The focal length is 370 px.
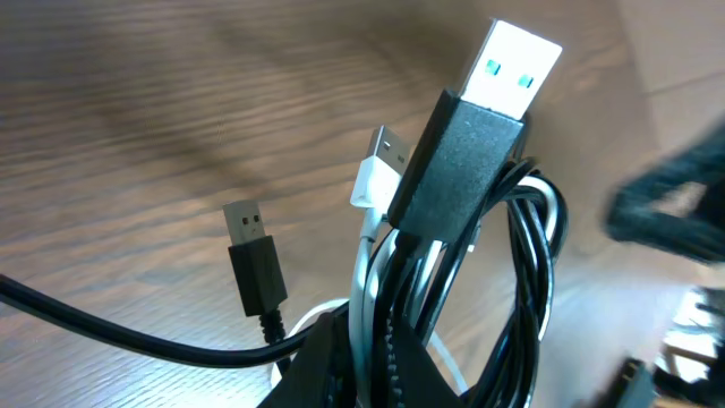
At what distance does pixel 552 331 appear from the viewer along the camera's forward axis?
0.44 metres

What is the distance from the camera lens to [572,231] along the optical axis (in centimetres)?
48.9

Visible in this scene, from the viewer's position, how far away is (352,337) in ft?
0.28

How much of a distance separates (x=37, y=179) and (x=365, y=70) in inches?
9.57

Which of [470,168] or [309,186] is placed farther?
[309,186]

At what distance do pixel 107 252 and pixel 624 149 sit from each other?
721 millimetres

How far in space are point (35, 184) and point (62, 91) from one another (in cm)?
5.4

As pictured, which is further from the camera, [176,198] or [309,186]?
[309,186]

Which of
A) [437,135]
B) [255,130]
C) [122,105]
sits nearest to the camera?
[437,135]

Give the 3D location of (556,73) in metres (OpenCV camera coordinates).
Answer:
(0.269, -0.184, 0.514)

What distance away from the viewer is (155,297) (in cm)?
21.9

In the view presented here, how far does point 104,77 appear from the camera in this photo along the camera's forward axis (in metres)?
0.22

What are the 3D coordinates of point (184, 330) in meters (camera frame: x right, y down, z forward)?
(-0.112, 0.078, 0.226)

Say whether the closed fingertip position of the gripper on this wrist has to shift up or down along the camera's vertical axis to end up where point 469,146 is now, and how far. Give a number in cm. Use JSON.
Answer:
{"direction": "up", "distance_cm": 4.7}

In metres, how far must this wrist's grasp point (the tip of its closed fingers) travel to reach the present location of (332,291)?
0.19

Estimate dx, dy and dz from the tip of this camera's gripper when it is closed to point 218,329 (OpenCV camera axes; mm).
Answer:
(-94, 47, 142)

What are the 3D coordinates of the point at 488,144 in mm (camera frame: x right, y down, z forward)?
(30, -14, 88)

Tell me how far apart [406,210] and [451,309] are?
0.29 m

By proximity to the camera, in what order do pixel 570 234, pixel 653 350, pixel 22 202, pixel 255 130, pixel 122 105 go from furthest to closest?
pixel 653 350, pixel 570 234, pixel 255 130, pixel 122 105, pixel 22 202

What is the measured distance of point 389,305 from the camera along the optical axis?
0.09 meters

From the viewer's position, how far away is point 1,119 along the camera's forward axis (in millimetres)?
190

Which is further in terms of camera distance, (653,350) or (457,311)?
(653,350)

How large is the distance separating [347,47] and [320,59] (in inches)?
1.28

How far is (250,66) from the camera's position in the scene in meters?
0.27

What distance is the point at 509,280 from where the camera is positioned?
0.41 metres

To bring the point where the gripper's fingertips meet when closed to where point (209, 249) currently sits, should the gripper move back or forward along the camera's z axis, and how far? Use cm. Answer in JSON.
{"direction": "forward", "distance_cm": 14.4}

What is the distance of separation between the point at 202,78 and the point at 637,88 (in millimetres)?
758
